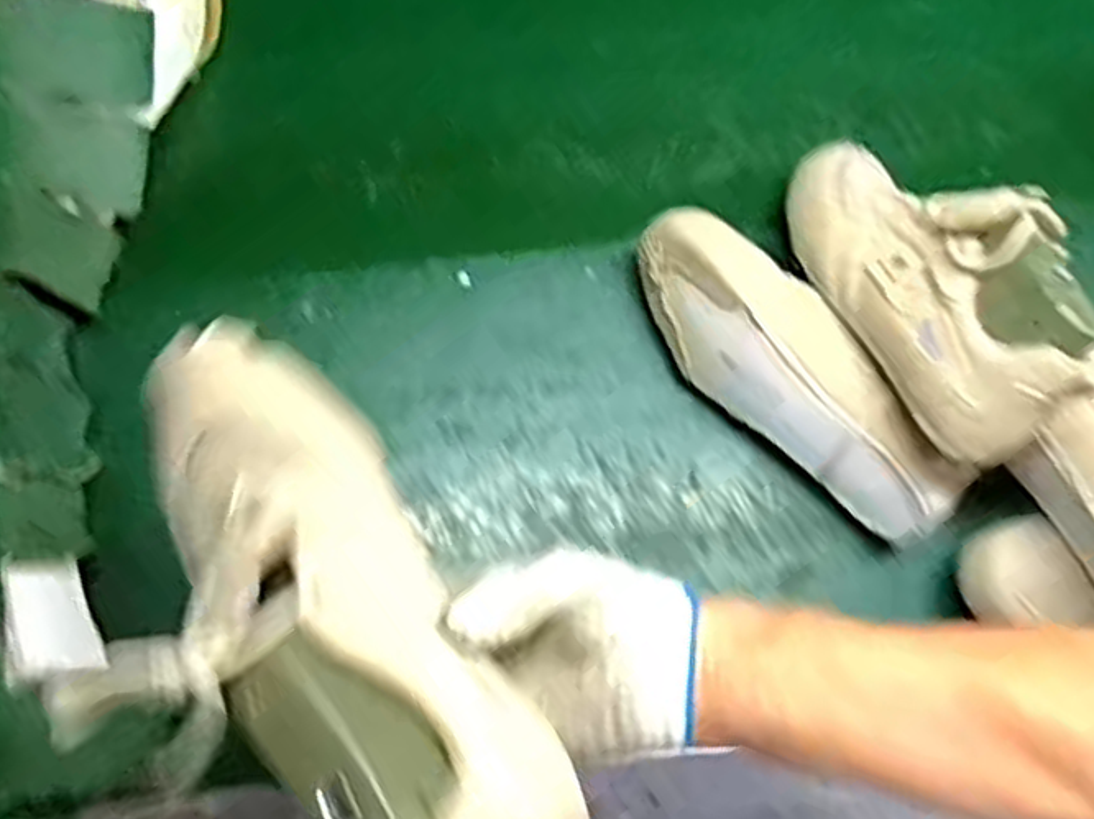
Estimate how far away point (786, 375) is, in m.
0.693
